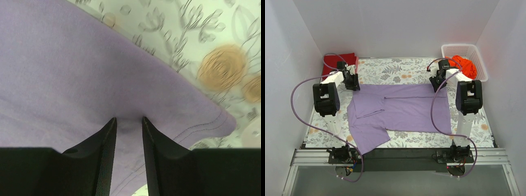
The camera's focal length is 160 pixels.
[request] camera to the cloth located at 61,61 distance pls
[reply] about 12.3 centimetres
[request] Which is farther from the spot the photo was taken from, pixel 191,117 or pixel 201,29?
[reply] pixel 191,117
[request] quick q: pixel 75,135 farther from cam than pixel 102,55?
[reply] yes
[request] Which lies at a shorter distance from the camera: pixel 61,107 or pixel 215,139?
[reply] pixel 61,107
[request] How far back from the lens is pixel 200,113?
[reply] about 14.5 centimetres
